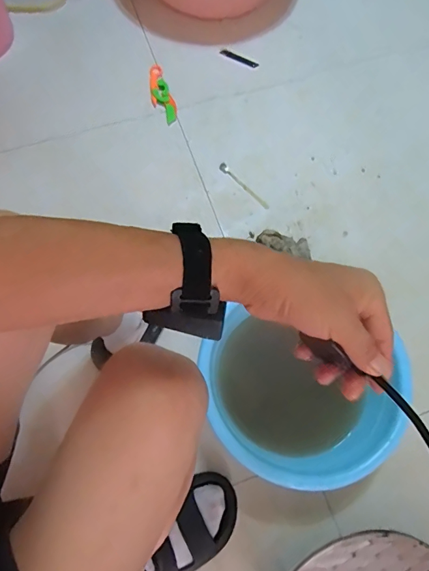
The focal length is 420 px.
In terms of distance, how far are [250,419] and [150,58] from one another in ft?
2.899

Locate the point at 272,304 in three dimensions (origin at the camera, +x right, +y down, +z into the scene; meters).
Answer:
(0.044, 0.015, 0.326)

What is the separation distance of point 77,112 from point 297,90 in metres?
0.535

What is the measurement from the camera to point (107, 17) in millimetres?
1064

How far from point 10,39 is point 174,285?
1.078m

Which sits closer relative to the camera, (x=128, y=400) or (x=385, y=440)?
(x=128, y=400)

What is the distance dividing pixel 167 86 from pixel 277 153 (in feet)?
1.022

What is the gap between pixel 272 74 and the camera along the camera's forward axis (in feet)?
3.478

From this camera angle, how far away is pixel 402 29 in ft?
3.588

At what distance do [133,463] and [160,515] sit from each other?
6.0 centimetres

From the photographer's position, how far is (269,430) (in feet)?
2.607

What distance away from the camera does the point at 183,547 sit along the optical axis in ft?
2.144

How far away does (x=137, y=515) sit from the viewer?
1.155 feet

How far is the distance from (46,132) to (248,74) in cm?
51.4

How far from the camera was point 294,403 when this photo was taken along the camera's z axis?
79.1 cm

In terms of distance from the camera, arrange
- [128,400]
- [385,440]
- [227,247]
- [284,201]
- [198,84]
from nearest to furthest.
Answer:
[227,247] < [128,400] < [385,440] < [284,201] < [198,84]

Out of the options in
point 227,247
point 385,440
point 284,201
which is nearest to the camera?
point 227,247

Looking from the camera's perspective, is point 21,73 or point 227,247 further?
point 21,73

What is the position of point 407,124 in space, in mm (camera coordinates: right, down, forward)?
(448, -374, 1012)

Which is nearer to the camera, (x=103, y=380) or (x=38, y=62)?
(x=103, y=380)

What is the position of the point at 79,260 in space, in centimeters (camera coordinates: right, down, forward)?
(-9.4, -1.7, 28.9)

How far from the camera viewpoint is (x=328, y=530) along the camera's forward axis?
0.689 m

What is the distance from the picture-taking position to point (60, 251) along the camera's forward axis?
0.283m
